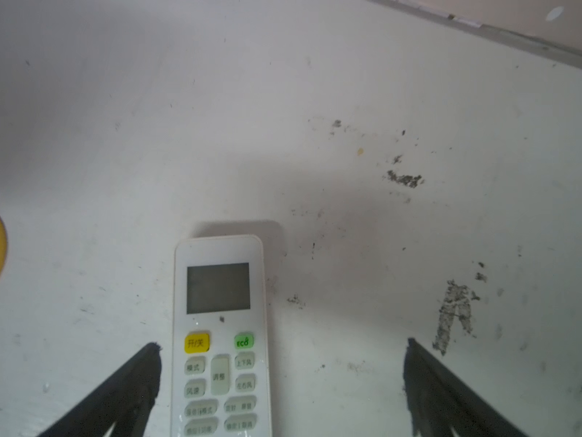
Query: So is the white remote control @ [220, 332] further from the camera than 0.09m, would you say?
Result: Yes.
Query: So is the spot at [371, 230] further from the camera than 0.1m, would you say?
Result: Yes.
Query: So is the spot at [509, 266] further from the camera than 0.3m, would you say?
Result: No.
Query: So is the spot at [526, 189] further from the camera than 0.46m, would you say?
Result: No.
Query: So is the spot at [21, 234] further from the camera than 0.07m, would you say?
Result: Yes.
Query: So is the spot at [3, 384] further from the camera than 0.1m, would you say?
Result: Yes.
